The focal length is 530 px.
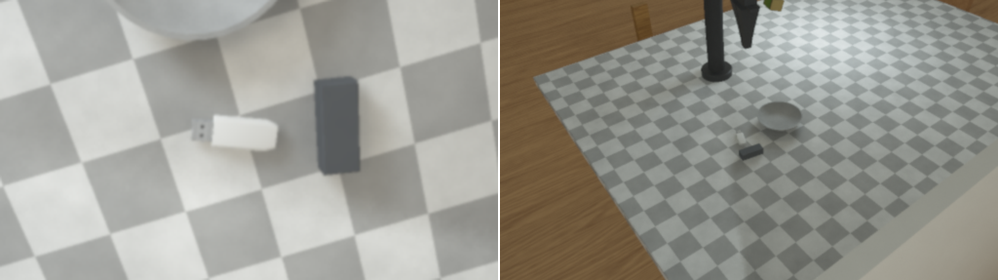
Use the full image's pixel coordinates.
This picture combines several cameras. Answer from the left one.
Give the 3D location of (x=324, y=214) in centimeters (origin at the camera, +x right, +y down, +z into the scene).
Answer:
(4.7, 4.7, 33.4)

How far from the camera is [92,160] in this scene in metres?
0.309

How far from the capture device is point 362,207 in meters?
0.335

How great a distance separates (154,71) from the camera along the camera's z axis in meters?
0.299

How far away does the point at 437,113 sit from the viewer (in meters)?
0.323

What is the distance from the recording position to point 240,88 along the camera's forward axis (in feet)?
1.007

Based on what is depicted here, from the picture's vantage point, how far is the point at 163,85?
0.302 meters

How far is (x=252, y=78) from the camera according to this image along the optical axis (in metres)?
0.306

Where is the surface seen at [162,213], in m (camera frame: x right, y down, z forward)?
(-0.053, 0.045, 0.323)

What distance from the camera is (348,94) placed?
0.296 meters

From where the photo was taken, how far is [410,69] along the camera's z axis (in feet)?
1.031

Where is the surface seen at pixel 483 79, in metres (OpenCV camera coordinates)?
(0.138, -0.035, 0.321)
